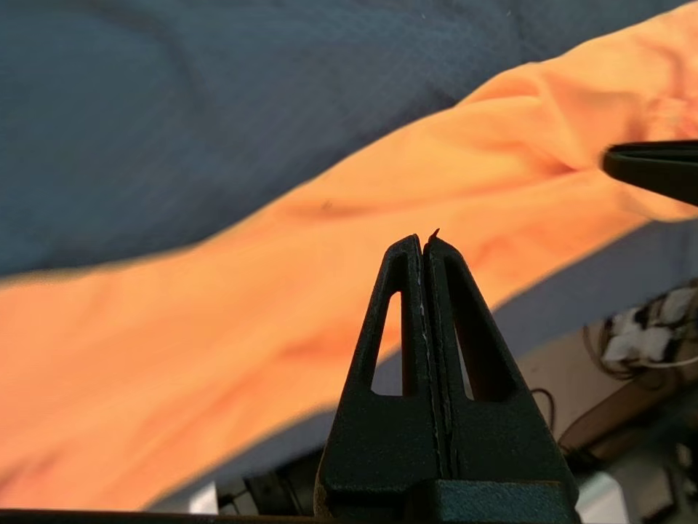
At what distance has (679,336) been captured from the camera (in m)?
1.178

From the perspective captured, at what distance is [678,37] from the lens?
28.0cm

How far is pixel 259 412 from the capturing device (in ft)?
0.744

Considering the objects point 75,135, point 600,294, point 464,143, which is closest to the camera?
point 75,135

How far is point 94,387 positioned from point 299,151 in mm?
134

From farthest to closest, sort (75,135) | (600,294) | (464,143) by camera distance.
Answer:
(600,294)
(464,143)
(75,135)

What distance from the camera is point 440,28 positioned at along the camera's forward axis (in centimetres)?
25.4

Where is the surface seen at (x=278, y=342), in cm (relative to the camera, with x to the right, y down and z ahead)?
(-3.2, 3.7, 22.1)

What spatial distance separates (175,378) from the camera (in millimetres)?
204

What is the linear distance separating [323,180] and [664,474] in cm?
44.5

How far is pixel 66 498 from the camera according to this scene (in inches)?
7.88

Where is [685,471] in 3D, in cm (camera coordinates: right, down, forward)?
(33.0, 20.6, 43.9)

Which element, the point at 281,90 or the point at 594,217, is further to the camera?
the point at 594,217

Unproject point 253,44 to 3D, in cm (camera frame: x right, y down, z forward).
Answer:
(-4.3, -9.9, 21.8)

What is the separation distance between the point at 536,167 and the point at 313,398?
0.591 ft

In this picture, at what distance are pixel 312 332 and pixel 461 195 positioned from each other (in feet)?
0.352

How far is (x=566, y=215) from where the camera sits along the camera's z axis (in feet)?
0.932

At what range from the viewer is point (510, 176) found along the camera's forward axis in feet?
0.863

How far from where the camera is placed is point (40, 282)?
180 millimetres

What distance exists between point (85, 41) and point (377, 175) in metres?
0.132

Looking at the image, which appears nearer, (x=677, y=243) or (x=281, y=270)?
(x=281, y=270)

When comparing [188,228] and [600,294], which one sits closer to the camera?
[188,228]

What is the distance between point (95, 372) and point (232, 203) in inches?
3.51
